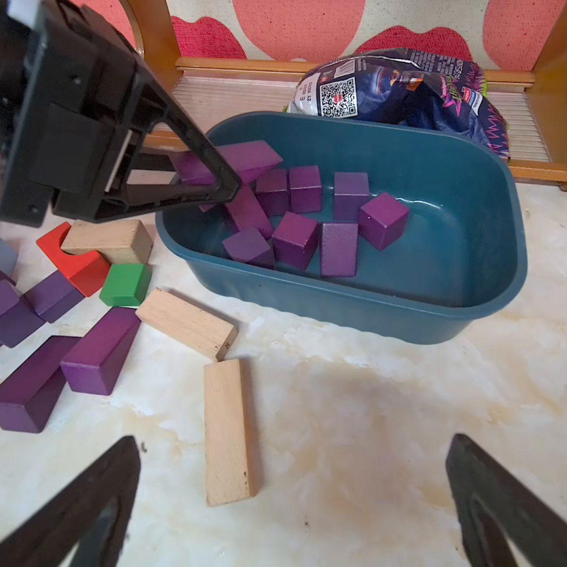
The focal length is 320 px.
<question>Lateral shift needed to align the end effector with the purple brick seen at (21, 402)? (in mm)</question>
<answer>left 169 mm</answer>
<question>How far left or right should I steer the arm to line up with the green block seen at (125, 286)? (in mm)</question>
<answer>left 134 mm</answer>
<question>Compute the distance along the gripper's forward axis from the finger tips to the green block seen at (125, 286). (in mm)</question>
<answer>160 mm</answer>
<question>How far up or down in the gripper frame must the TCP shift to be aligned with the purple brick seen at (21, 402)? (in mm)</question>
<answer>down 69 mm</answer>
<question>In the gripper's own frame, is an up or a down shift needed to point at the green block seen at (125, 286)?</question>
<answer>down</answer>
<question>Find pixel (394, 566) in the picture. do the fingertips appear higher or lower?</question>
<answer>higher</answer>
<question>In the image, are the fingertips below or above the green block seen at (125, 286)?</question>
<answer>below</answer>
